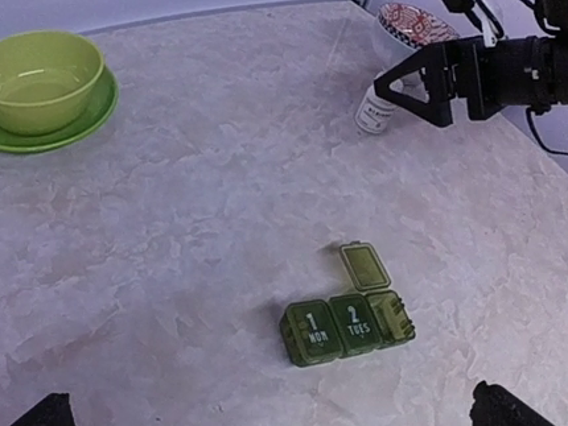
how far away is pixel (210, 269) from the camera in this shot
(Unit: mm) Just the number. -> 318
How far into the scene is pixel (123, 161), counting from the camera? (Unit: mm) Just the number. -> 358
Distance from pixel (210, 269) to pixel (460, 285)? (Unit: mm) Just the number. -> 207
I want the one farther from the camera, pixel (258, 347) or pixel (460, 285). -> pixel (460, 285)
